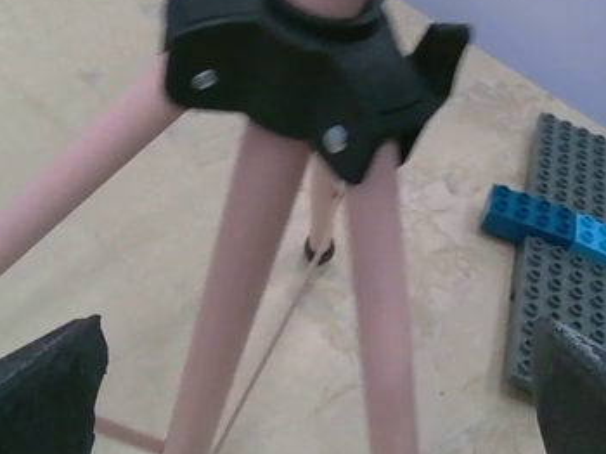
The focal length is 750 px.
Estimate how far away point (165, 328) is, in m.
0.423
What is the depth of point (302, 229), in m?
0.506
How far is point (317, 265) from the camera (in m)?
0.484
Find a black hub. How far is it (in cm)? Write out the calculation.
Pixel: (312, 80)
Opposite edges: (167, 0), (430, 116)
Size in the image = sqrt((430 - 167)**2 + (116 - 0)**2) = 287 px
Physical size ~ 6.2 cm
Distance from the camera = focal length * physical size / size in the image = 750 * 6.2 / 287 = 16.2 cm
